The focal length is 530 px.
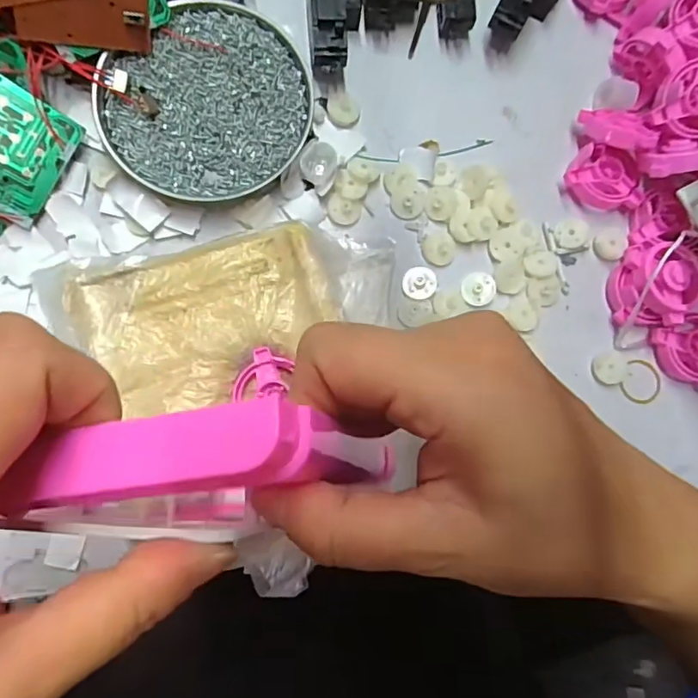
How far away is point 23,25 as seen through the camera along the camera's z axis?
31.9cm

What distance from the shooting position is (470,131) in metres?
0.386

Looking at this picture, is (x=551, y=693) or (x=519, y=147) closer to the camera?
(x=519, y=147)

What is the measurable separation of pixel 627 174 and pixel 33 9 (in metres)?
0.396

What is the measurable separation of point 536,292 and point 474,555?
0.268 metres

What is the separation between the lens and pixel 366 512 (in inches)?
5.72

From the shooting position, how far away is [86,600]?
0.123m

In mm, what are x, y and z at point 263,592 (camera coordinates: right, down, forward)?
(-48, 137, 299)

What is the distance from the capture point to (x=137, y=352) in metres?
0.319

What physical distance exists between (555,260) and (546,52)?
0.544ft

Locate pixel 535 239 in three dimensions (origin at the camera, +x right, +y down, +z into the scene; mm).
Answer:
(131, -77, 374)

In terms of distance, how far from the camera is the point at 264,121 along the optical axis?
35.8cm

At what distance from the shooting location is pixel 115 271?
32.2 centimetres

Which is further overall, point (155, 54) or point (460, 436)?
point (155, 54)

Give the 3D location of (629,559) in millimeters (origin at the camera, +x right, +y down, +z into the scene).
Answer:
(76, 57, 144)

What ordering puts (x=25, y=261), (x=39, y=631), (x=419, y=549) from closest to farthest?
(x=39, y=631) → (x=419, y=549) → (x=25, y=261)

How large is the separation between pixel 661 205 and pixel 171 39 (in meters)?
0.354

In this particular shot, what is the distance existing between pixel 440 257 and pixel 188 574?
0.285 m

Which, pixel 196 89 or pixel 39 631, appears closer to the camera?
pixel 39 631

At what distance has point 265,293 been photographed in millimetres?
330

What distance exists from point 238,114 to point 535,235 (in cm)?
22.1

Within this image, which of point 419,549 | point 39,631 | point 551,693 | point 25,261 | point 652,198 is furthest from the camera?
point 551,693

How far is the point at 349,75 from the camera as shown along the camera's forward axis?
1.254 ft
